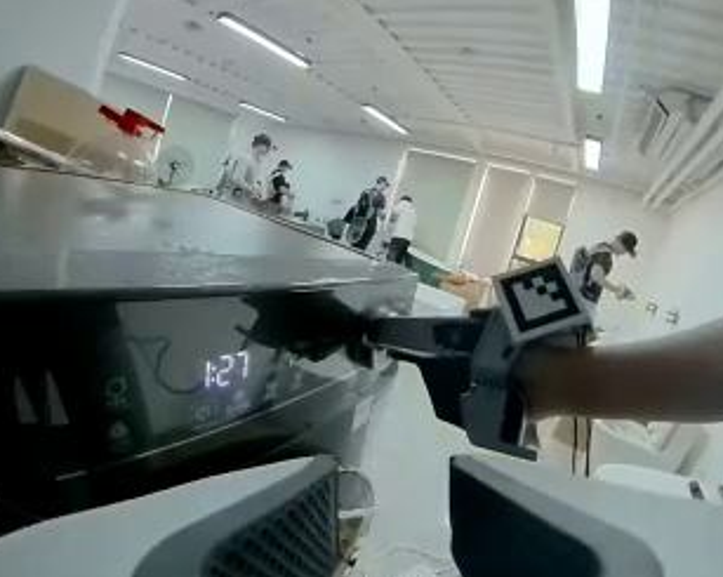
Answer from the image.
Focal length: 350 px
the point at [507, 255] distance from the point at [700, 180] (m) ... 2.64
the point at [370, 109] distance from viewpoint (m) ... 4.69
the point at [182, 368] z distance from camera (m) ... 0.19
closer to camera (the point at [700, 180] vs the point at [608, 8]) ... point at [608, 8]
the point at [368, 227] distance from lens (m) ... 4.93
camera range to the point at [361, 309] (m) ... 0.33
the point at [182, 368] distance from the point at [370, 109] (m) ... 5.19
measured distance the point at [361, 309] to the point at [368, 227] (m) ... 4.68
